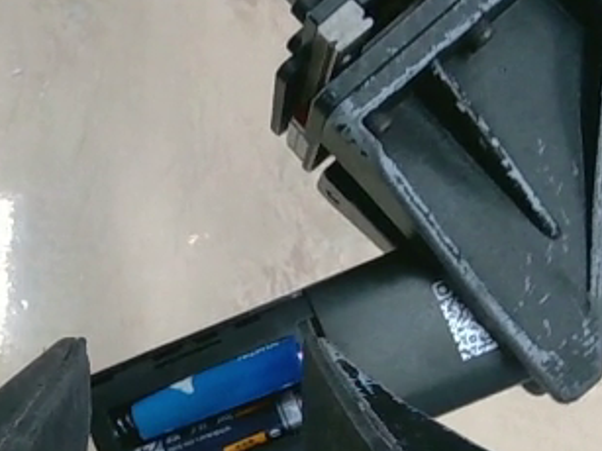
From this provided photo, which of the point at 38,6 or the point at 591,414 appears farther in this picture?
the point at 591,414

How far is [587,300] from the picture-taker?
6.83 inches

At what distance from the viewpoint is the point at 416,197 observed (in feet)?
0.541

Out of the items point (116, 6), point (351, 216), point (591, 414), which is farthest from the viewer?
point (591, 414)

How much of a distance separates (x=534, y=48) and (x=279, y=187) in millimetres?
353

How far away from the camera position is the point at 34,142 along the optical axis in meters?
0.439

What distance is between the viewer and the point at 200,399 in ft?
0.567

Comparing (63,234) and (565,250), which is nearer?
(565,250)

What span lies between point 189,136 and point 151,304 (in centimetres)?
12.1

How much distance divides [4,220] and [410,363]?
30.4 cm

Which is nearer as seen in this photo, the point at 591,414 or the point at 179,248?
the point at 179,248

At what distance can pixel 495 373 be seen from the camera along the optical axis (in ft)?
0.585

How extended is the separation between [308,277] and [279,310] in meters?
0.327

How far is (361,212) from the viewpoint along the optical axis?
0.198 meters

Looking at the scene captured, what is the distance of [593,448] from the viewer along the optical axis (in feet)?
1.929

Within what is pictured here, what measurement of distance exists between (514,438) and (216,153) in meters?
0.285

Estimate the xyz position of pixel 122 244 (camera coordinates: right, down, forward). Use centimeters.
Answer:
(-10.5, 1.1, 44.5)

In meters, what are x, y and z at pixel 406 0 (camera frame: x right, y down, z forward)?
(0.022, -0.047, 0.169)

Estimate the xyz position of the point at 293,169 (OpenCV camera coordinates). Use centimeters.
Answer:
(-0.7, -3.8, 53.7)

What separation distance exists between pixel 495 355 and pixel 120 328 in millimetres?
288

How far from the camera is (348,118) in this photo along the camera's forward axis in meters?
0.158

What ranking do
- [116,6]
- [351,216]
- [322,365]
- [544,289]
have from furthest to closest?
[116,6] > [351,216] > [544,289] > [322,365]

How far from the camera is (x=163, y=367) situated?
176 millimetres
